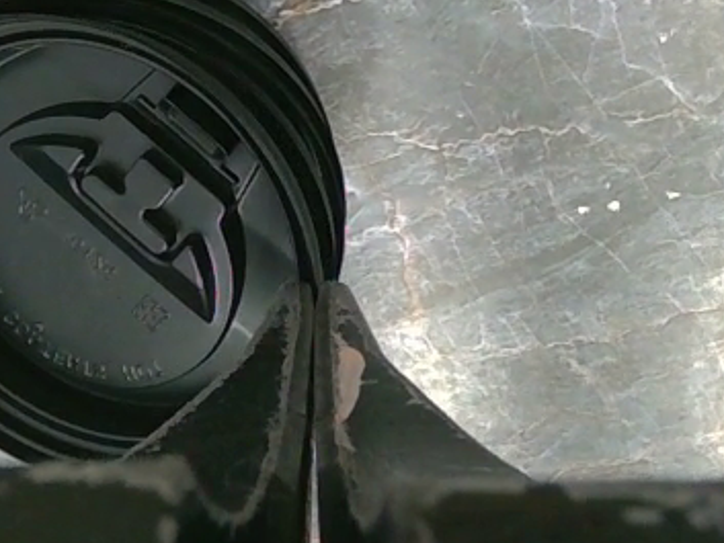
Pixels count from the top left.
<question>I'd like to know the distance between the point at (x=39, y=439) and the point at (x=236, y=277). Answer in cm. No need to be exact.</question>
<answer>Roughly 6 centimetres.</answer>
<question>How far away from the viewer does the point at (x=489, y=337) sit, in cm? No need to be exact.</question>
<answer>It's about 25 centimetres away.</answer>
<question>At what distance from the camera does the point at (x=39, y=439) appear, in cm? No need to be exact.</question>
<answer>Close to 19 centimetres.</answer>
<question>Find the real distance, not the image one, between the point at (x=154, y=306) and the point at (x=489, y=337). Answer in cm. No need to be exact.</question>
<answer>My estimate is 10 centimetres.</answer>
<question>Along the viewing direction, how far away is the point at (x=286, y=185), in cm? No need to be exact.</question>
<answer>Roughly 16 centimetres.</answer>
<question>From the camera's point of view, is the point at (x=165, y=248) more than 8 centimetres away?</question>
<answer>yep</answer>
<question>How much further from the camera does the point at (x=681, y=207) appear to be than the point at (x=236, y=277), in cm? No need to be exact.</question>
<answer>The point at (x=681, y=207) is farther by 4 centimetres.</answer>
